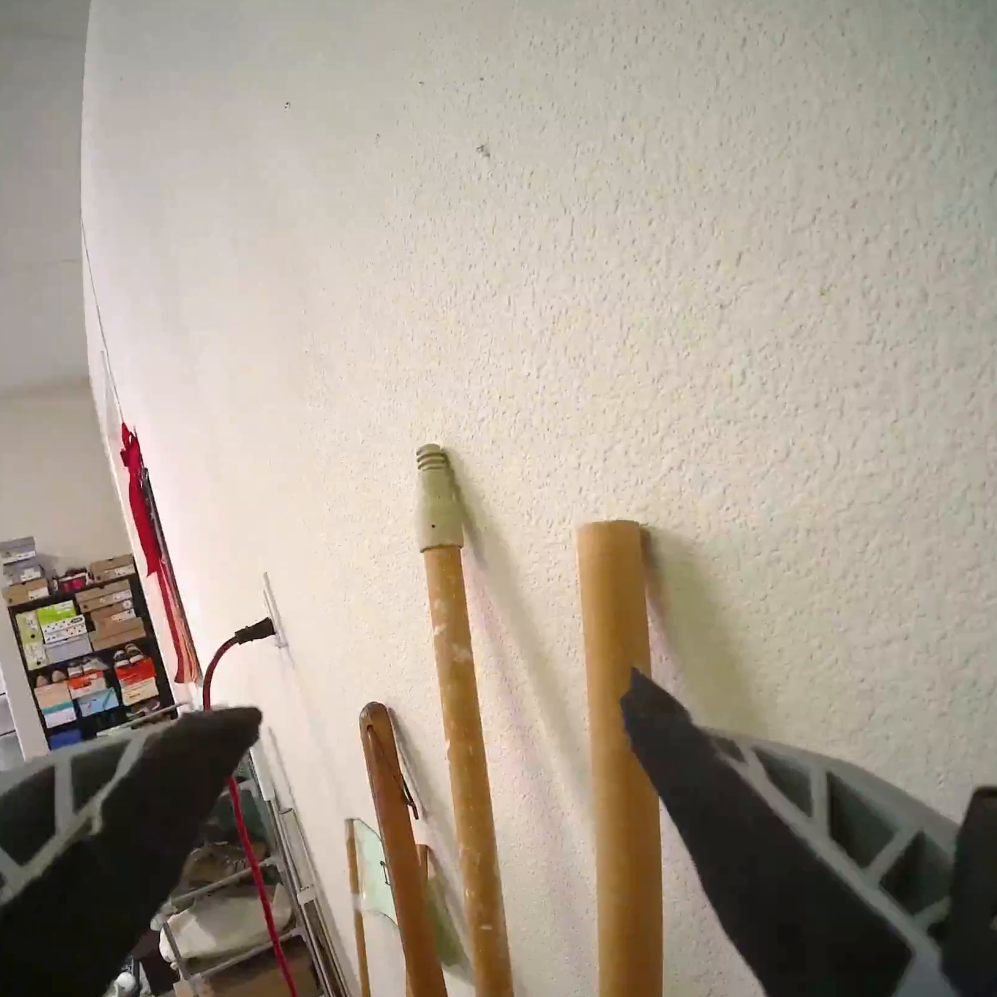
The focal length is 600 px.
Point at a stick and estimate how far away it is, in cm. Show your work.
Pixel: (604, 547)
Edge pixels: (596, 850), (660, 848)
Size in the image = √((660 - 596)² + (850 - 848)²) = 64 px
Physical size ≈ 2.8 cm
Depth = focal length × physical size / size in the image = 600 × 2.8 / 64 = 26.2 cm
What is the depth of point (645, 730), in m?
0.095
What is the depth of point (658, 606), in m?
0.282
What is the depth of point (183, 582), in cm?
170.4
